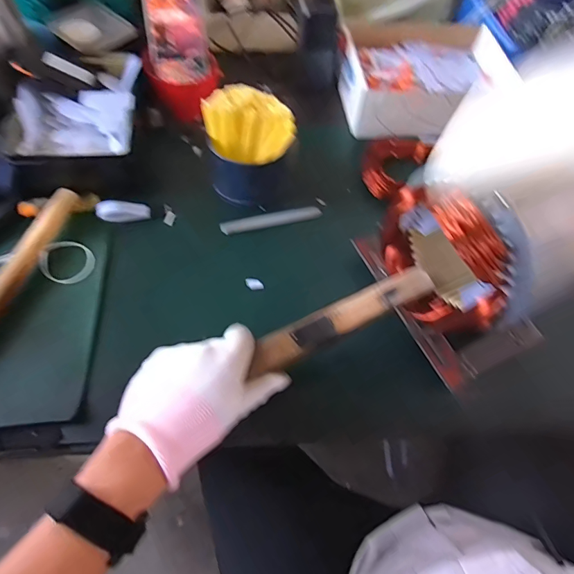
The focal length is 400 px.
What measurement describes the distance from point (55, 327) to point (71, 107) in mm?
306

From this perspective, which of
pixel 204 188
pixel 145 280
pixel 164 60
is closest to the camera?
pixel 145 280

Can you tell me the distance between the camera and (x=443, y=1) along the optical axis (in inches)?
27.80

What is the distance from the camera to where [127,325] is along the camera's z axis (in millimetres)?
447

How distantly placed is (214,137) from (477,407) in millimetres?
448

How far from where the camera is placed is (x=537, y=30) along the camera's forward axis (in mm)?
627

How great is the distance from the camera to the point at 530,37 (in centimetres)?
62.7

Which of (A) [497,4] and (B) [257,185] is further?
(A) [497,4]

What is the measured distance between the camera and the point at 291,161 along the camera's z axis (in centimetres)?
60.2

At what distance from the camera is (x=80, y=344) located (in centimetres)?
42.8

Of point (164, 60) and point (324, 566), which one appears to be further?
point (164, 60)

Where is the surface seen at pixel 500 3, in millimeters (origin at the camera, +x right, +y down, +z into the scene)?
(363, -482, 685)

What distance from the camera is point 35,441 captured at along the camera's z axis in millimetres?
380

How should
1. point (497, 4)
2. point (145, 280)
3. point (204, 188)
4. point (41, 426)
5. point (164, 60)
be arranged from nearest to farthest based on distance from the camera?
1. point (41, 426)
2. point (145, 280)
3. point (204, 188)
4. point (164, 60)
5. point (497, 4)

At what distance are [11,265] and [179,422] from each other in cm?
29.0

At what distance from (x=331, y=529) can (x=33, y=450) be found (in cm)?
38.8

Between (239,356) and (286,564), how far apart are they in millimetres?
324

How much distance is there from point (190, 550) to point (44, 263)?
2.863 ft

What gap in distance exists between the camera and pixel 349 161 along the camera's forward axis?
1.971 feet

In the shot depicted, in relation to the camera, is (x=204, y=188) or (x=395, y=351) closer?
(x=395, y=351)

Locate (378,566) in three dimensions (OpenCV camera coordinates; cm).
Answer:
(9.4, 28.7, 41.3)

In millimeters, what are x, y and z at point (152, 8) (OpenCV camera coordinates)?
(-197, -407, 589)

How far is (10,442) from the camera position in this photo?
0.378 m
